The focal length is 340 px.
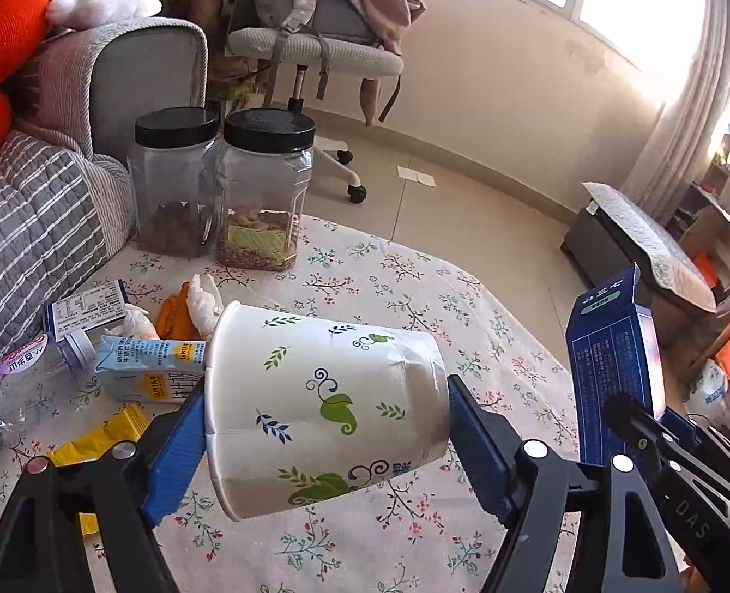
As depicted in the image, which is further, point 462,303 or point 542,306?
point 542,306

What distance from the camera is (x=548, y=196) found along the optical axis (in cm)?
161.0

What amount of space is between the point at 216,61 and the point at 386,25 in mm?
577

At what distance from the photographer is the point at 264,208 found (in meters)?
0.329

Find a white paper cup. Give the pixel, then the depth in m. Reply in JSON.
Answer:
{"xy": [326, 404], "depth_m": 0.098}

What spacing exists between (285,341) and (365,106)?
4.045 ft

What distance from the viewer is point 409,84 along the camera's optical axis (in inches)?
55.36

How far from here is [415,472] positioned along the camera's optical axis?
0.250 m

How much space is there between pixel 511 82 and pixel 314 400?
5.762 ft

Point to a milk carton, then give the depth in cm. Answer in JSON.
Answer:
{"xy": [146, 369], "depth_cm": 19.6}

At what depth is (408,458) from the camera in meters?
0.100

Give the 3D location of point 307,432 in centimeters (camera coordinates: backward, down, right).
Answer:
(-9.5, 4.1, -1.7)

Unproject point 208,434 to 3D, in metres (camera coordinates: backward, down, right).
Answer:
(-0.088, 0.042, -0.046)

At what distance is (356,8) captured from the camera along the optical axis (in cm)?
69.3

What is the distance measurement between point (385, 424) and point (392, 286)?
0.311 metres

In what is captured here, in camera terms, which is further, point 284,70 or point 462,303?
point 284,70

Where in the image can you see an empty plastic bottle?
(22, 387)

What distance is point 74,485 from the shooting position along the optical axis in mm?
48

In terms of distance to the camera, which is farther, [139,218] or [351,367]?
[139,218]

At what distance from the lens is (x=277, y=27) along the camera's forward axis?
623mm

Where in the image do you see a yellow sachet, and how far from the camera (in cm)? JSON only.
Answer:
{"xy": [102, 437], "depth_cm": 17.6}

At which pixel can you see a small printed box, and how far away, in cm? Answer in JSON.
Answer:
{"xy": [86, 304], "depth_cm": 23.9}

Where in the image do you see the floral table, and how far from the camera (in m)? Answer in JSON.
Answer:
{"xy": [391, 284], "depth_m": 0.406}
